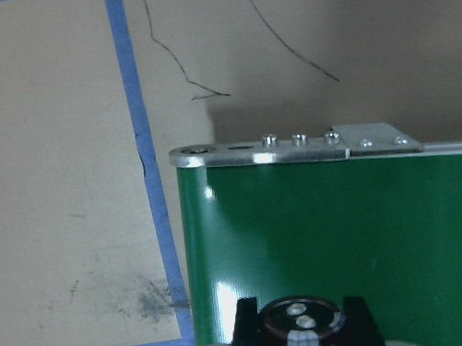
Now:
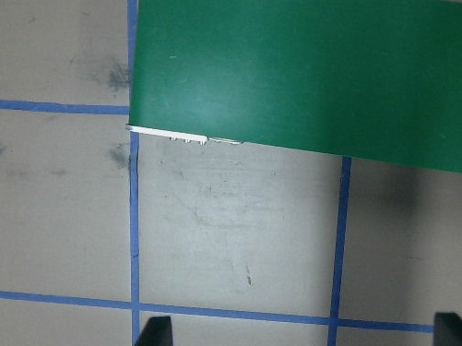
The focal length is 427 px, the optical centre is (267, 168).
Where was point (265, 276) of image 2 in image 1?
out of view
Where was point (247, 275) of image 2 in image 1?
out of view
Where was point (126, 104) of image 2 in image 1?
[179, 337]
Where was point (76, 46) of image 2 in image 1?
[75, 267]
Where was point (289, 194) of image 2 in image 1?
out of view
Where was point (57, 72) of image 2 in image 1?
[54, 310]
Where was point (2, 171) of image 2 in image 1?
out of view
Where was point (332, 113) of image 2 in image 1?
out of view
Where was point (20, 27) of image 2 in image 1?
out of view
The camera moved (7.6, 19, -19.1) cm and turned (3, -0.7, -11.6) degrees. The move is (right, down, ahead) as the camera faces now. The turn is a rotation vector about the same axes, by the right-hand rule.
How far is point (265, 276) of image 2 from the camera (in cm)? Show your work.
Same point in image 1: out of view, so can't triangulate
Estimated depth ≈ 50.5 cm
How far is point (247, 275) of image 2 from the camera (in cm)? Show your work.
Same point in image 1: out of view, so can't triangulate
Estimated depth ≈ 50.6 cm
